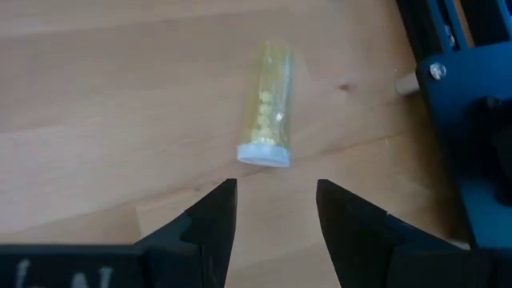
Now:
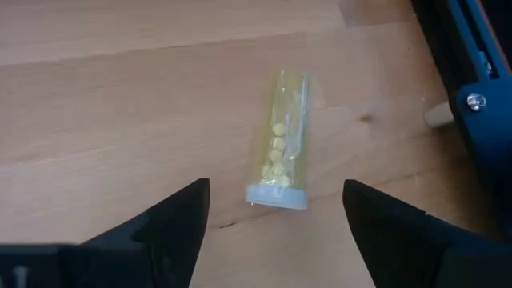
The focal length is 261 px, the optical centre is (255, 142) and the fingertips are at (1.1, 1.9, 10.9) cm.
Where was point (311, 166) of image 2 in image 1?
[294, 128]
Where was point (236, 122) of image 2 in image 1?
[226, 89]
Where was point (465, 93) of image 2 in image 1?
[428, 63]
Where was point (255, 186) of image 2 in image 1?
[245, 146]
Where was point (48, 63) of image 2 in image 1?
[44, 35]
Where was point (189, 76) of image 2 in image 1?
[181, 47]
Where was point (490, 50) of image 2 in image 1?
[454, 23]
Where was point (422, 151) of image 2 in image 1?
[392, 117]
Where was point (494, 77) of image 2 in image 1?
[456, 49]
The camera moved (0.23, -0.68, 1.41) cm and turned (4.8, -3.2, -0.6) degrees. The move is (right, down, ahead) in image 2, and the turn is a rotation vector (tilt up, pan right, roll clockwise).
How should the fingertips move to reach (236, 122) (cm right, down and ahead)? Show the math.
In image 1: (226, 89)
Lens distortion: small, but the shift is too small to rely on once the turn is undone
Depth by eye ≈ 13.2 cm
Right of the camera = (x − centre x) × depth / focal length = (236 − 255) × 13.2 / 261 = -1.0 cm
Down from the camera = (y − centre y) × depth / focal length = (122 − 142) × 13.2 / 261 = -1.0 cm
From the fingertips = (right, down, depth) − fingertips = (-1.0, -1.0, 13.2) − (1.1, 1.9, 10.9) = (-2.1, -2.9, 2.3) cm
Between the fingers? no
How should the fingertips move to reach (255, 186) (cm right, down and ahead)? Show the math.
In image 1: (245, 146)
Lens distortion: small
Without the rotation = (245, 146) rotated by (-4.8, 3.2, 0.6) degrees = (259, 168)
Disparity in y = 168 − 186 = -18 px
Pixels from centre = 168 − 142 = 26 px
Depth = (focal length × move down − pixels from centre × move ahead) / disparity = (261 × (-0.68) − 26 × 1.41) / (-18) = (-177.48 − 36.66) / (-18) = -214.14 / (-18) = 11.9 cm
Right of the camera = (x − centre x) × depth / focal length = (255 − 255) × 11.9 / 261 = 0.0 cm
Down from the camera = (y − centre y) × depth / focal length = (186 − 142) × 11.9 / 261 = 2.0 cm
From the fingertips = (right, down, depth) − fingertips = (0.0, 2.0, 11.9) − (1.1, 1.9, 10.9) = (-1.1, 0.1, 1.0) cm
Between the fingers? maybe
